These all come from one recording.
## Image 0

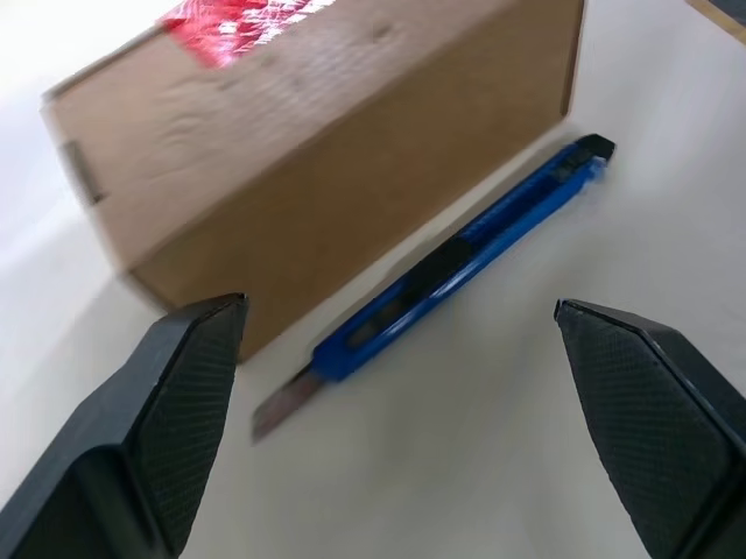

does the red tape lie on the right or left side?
left
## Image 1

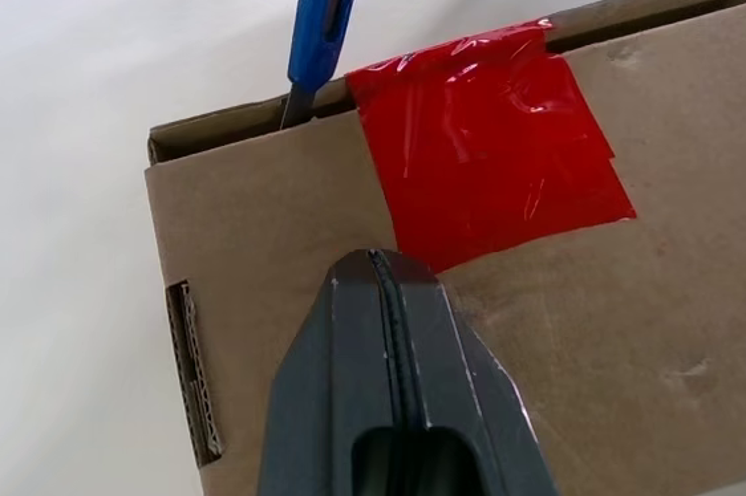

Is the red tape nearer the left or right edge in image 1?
right
